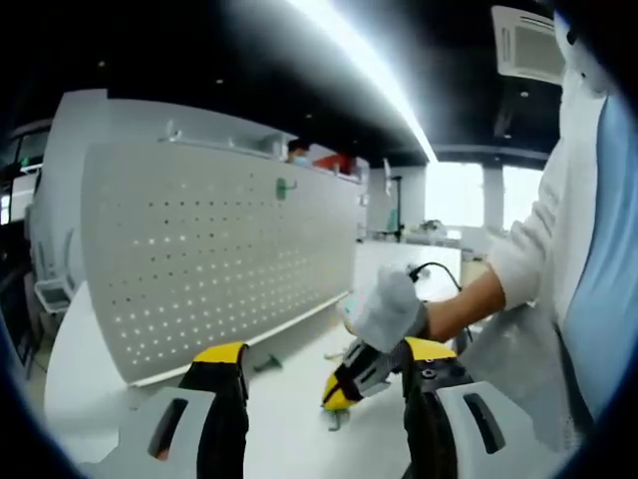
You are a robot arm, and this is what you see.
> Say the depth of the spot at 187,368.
Approx. 27.2 cm
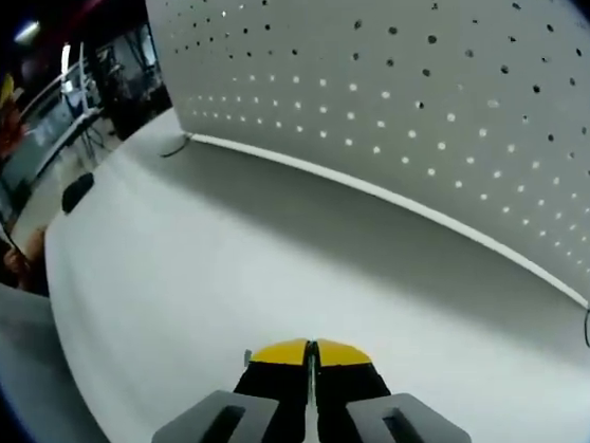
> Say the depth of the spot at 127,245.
Approx. 20.3 cm
